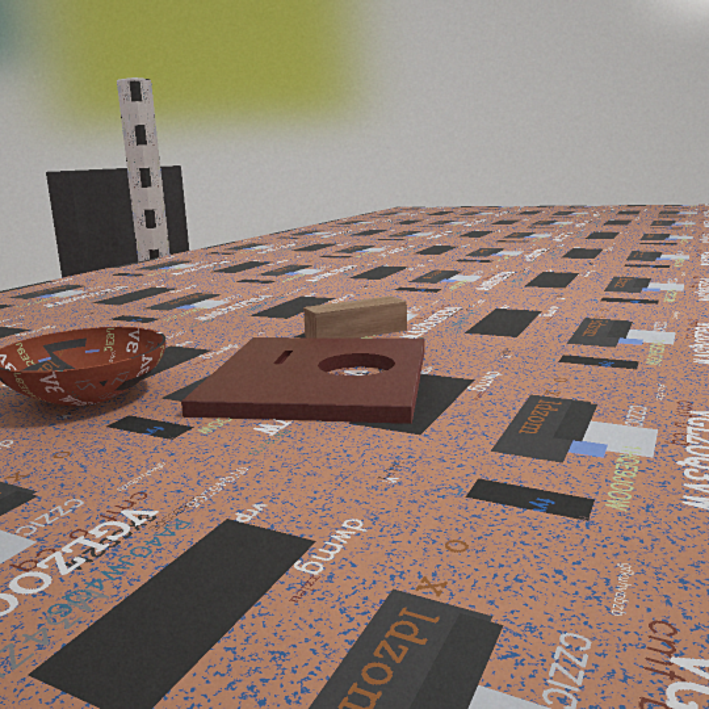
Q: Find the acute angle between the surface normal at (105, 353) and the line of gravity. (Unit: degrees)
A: 44 degrees
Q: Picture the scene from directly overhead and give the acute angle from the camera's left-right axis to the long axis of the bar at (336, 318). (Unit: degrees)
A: 25 degrees
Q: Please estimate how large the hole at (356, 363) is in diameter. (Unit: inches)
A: 1.8 inches
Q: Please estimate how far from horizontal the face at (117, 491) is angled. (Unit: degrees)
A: 0 degrees
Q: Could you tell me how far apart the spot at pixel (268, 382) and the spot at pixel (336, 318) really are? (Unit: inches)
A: 4.8 inches
